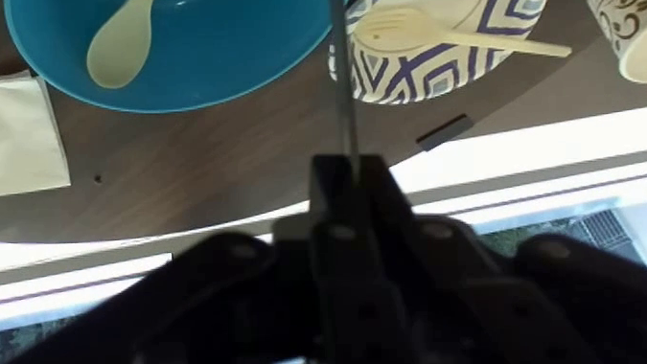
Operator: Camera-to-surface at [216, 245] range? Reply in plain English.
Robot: Looks like 12 centimeters.
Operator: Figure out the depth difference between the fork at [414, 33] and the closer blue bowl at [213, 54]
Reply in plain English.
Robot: Roughly 10 centimeters.
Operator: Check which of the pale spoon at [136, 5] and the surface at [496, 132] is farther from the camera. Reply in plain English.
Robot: It's the surface at [496, 132].
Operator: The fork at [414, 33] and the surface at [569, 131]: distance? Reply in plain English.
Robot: roughly 76 centimeters
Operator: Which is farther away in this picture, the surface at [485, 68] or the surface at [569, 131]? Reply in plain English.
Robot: Probably the surface at [569, 131].
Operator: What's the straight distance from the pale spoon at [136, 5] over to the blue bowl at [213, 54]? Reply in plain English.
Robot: 6 centimeters or so.
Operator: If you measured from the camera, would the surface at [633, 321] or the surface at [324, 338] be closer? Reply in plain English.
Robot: The surface at [324, 338] is nearer.
